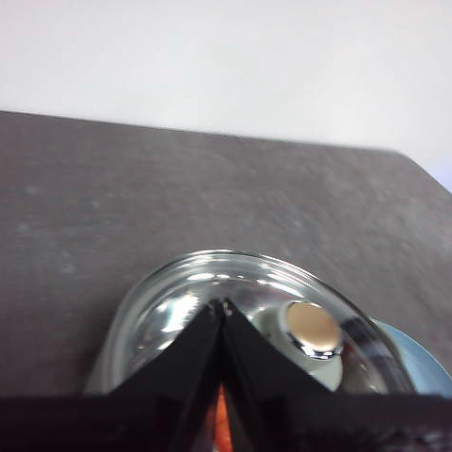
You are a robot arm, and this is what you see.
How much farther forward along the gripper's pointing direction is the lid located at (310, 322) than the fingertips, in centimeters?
About 12.2 cm

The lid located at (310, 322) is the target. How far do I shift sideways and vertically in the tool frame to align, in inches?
2.3 in right, 3.3 in down

